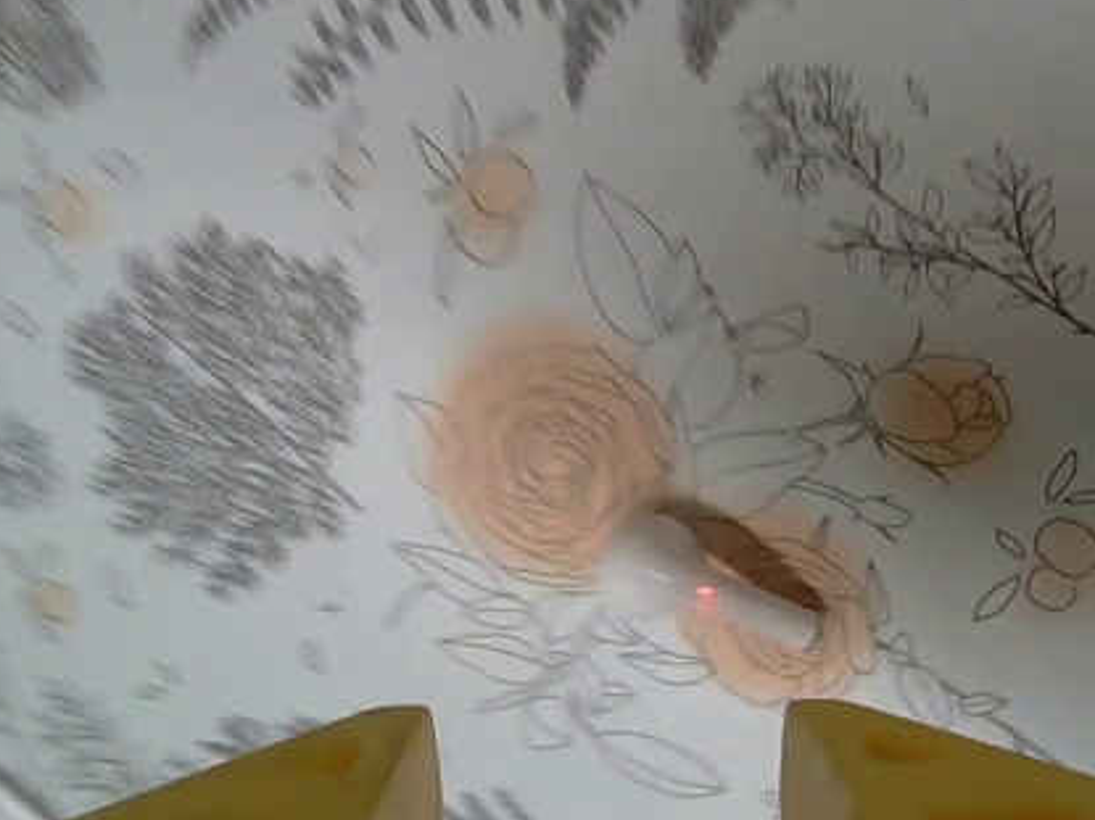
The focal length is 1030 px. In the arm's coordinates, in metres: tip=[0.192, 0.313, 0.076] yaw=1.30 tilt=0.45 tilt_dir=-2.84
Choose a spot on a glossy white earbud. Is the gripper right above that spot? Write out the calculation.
Glossy white earbud: pixel (653, 570)
Going straight down, the gripper lands at: (715, 566)
Error right in the picture ≈ -0.009 m
Error up in the picture ≈ -0.001 m
Picture right, in the arm's axes = (cos(yaw), sin(yaw)) = (cos(1.30), sin(1.30)) = (0.267, 0.964)
Picture up, in the arm's axes = (-sin(yaw), cos(yaw)) = (-0.964, 0.267)
Move = error right × picture right + error up × picture up = -0.009 × (0.267, 0.964) + (-0.001) × (-0.964, 0.267) = (-0.001, -0.009) m
Goal = tip + move = (0.192, 0.313) + (-0.001, -0.009) = (0.191, 0.304) m
Distance to move = √((-0.001)² + (-0.009)²) = 0.009 m
Lined up (within 0.02 m)? 0.009 < 0.02, so yes
